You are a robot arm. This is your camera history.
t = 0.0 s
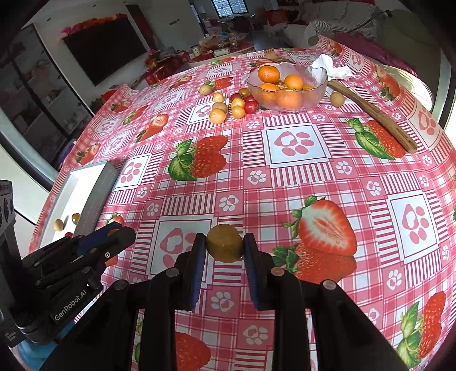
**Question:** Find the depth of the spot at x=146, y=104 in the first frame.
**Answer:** 0.448m

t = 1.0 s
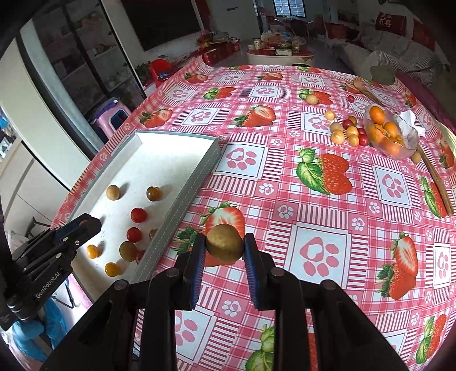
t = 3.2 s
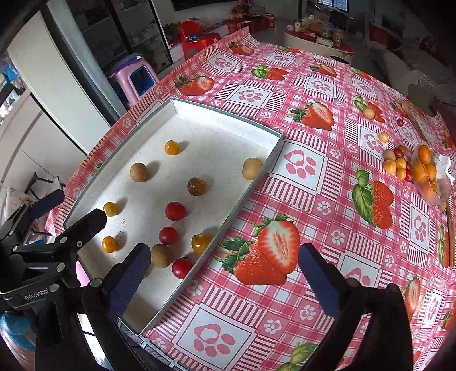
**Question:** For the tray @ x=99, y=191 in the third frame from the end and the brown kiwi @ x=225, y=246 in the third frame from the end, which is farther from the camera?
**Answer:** the tray

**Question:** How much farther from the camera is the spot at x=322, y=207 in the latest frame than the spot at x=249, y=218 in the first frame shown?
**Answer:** 0.030m

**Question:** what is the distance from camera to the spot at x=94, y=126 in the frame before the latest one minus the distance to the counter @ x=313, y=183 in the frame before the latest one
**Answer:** 0.820m

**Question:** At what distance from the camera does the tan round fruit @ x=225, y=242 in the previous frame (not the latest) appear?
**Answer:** 0.108m

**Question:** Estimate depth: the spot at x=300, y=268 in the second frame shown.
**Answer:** 0.161m

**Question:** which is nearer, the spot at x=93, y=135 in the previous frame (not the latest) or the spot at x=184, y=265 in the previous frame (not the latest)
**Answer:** the spot at x=184, y=265 in the previous frame (not the latest)

